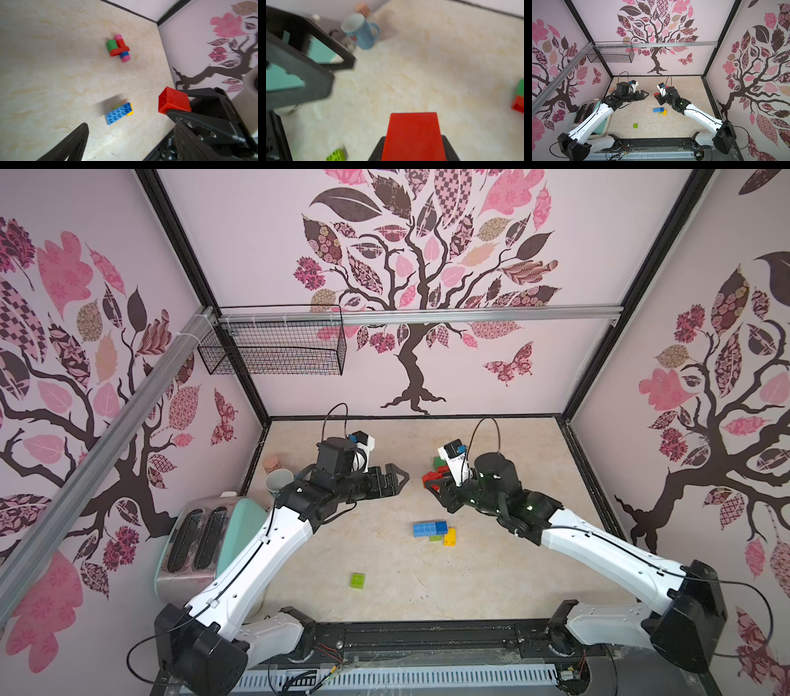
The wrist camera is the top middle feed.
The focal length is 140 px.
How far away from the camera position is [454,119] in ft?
1.057

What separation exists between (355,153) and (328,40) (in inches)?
11.17

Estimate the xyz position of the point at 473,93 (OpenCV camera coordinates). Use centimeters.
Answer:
(19.3, 3.0, 33.2)

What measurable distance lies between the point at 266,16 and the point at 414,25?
0.455m

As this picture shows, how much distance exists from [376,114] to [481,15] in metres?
0.451

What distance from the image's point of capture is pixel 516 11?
40.2 centimetres

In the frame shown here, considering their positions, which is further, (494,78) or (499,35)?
(499,35)

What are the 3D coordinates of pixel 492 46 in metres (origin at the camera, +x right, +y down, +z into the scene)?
(0.281, -0.090, 0.368)

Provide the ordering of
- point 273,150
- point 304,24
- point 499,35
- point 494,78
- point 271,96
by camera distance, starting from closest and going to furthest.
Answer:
point 271,96
point 304,24
point 494,78
point 499,35
point 273,150

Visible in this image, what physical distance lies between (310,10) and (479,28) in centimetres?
62.4

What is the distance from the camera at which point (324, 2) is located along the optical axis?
0.584 m

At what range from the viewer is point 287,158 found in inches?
17.24

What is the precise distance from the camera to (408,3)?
0.603 metres

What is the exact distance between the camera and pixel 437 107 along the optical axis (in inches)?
13.77

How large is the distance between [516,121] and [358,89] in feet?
1.361

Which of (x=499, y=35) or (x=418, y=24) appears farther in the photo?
(x=418, y=24)

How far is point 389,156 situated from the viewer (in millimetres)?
76

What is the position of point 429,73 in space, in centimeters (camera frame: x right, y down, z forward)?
(10.3, -2.1, 40.2)

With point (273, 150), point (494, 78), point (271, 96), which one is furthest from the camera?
point (273, 150)

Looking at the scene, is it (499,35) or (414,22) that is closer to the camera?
(499,35)

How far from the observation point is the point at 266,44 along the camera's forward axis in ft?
0.270

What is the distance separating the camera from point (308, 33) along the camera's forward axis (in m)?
0.176

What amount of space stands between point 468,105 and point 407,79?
177mm
